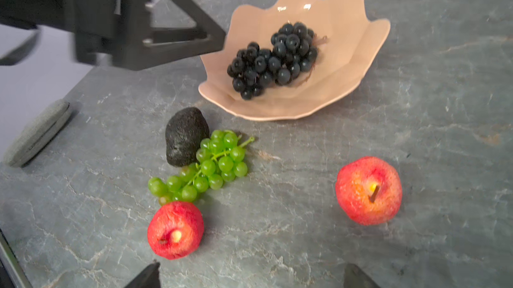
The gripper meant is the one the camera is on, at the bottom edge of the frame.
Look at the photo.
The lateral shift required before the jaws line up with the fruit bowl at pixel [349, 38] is 14.1 centimetres to the right.
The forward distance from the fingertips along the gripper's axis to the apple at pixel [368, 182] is 9.3 centimetres.
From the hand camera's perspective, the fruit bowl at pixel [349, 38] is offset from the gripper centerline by 9.0 centimetres up.
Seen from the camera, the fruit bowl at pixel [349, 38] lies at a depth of 29.3 centimetres.
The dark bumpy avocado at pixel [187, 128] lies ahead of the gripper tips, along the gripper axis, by 20.8 centimetres.
